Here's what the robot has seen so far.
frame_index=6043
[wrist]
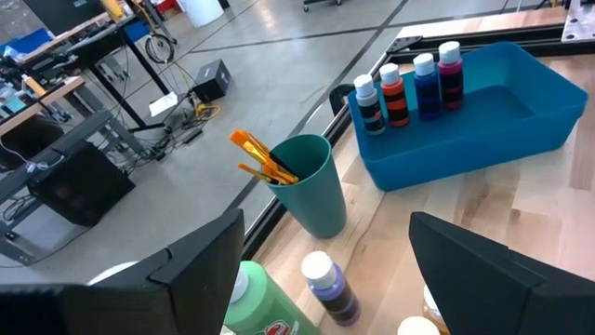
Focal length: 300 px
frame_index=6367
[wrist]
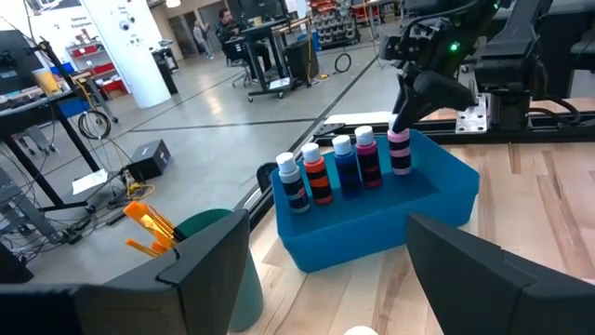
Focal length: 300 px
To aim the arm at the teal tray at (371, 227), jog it seven centimetres to the right and thirteen centimetres down.
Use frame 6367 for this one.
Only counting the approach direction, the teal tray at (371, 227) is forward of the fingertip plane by twenty-two centimetres.
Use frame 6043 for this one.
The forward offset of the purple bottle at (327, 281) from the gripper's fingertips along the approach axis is eleven centimetres.
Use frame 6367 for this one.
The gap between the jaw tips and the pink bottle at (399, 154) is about forty centimetres.
